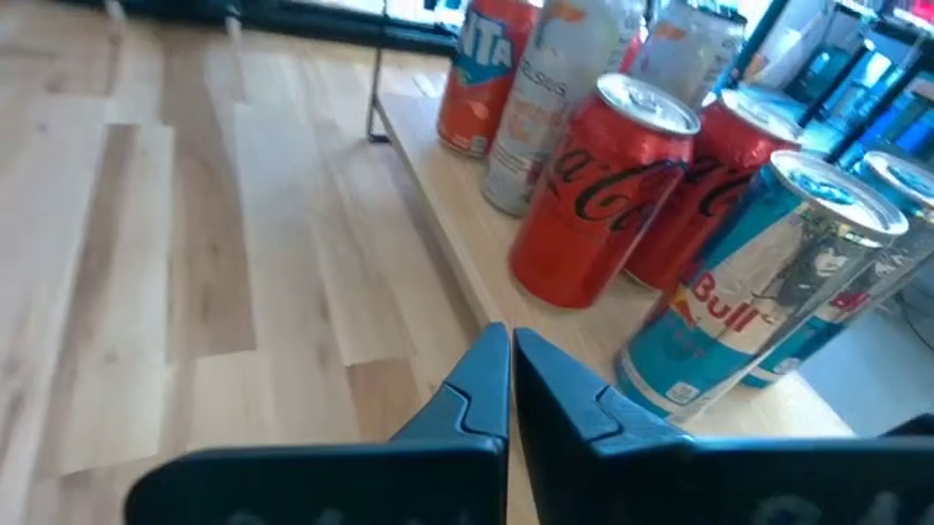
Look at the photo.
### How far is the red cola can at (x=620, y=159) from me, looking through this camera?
Approximately 217 millimetres

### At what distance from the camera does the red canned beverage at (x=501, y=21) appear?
Approximately 316 millimetres

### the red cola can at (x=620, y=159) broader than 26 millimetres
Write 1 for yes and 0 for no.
1

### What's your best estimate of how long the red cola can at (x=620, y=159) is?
Approximately 128 millimetres

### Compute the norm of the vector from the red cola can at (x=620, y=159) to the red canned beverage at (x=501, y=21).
Approximately 159 millimetres

